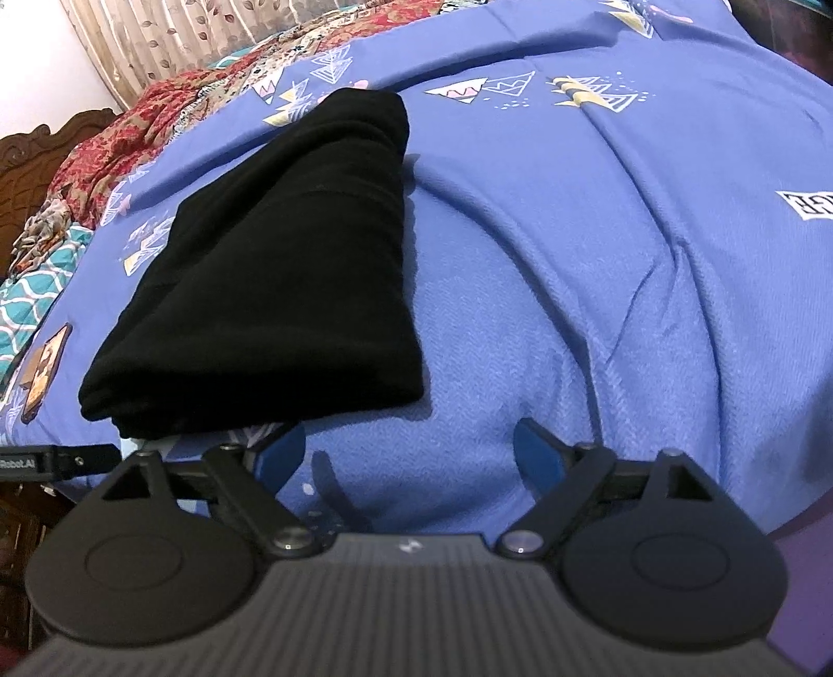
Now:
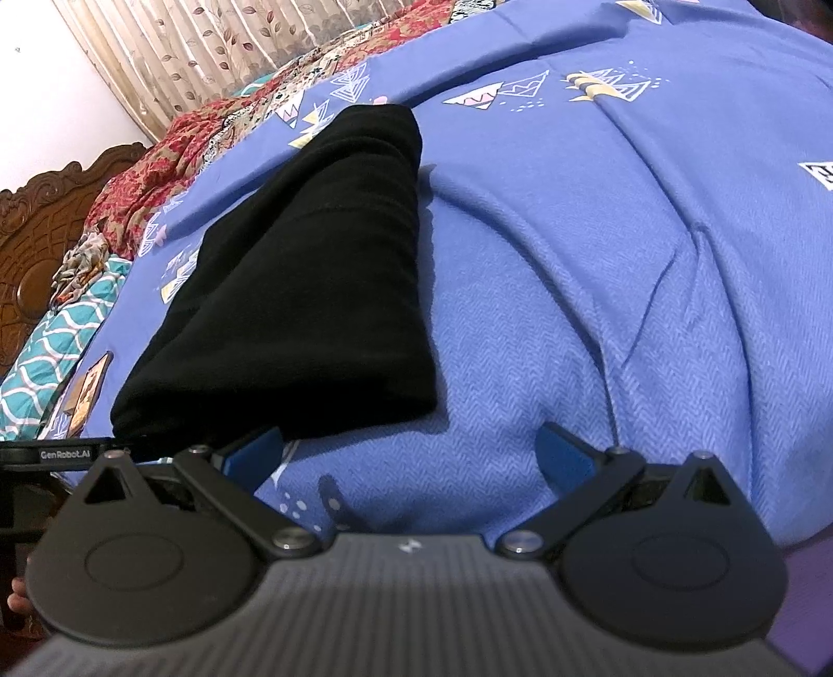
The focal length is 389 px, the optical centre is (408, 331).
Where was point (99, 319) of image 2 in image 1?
[58, 289]
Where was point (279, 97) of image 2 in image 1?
[257, 72]
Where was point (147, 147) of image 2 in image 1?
[117, 114]
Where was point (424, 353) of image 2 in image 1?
[410, 342]
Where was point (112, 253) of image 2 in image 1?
[74, 221]
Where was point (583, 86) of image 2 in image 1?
[570, 92]
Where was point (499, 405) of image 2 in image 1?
[479, 396]
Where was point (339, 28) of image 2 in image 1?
[322, 8]
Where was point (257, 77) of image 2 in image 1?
[235, 50]
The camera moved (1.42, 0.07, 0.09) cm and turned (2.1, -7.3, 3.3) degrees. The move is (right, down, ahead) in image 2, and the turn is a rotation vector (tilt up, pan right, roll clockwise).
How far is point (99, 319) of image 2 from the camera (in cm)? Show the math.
In image 1: (58, 289)
Lens distortion: too large to triangulate
Depth by eye ≈ 70.3 cm
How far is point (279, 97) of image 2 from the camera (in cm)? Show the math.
In image 1: (257, 72)
Lens distortion: too large to triangulate
Depth by eye ≈ 67.0 cm
